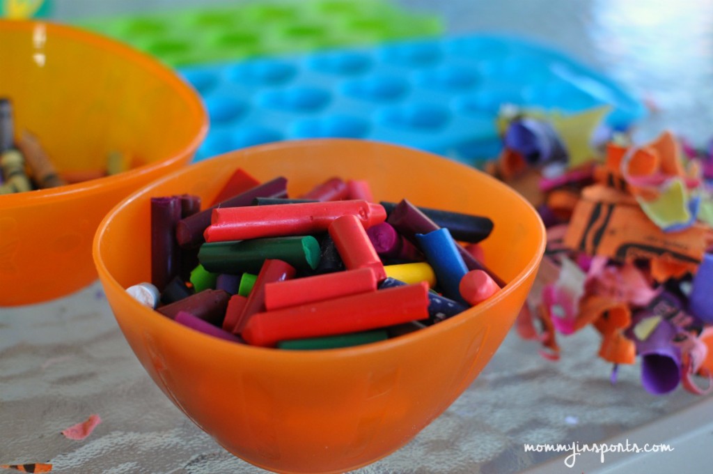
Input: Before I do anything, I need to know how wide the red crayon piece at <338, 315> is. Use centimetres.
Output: 0.9 cm.
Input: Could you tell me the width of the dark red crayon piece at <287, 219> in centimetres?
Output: 0.8 cm.
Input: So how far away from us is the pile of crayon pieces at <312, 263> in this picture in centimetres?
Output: 28.2 cm.
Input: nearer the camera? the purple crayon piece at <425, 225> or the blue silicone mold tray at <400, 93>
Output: The purple crayon piece.
